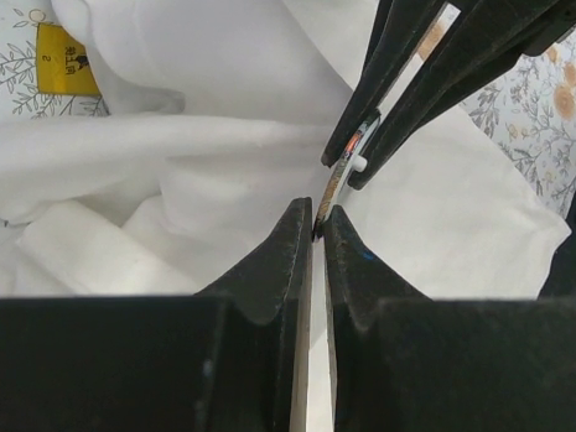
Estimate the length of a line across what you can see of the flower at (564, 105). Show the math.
Physical span ≈ 3.9 cm
Edge pixels: (564, 84), (564, 118)
Apparent span = 118 - 84 = 34 px
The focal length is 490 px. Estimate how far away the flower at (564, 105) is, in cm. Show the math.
Distance = focal length * physical span / apparent span = 490 * 3.9 / 34 = 56.2 cm
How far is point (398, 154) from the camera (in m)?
0.38
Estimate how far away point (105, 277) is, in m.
0.22
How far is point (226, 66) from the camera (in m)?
0.23
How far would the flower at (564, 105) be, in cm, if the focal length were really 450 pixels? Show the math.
Distance = focal length * physical span / apparent span = 450 * 3.9 / 34 = 51.6 cm
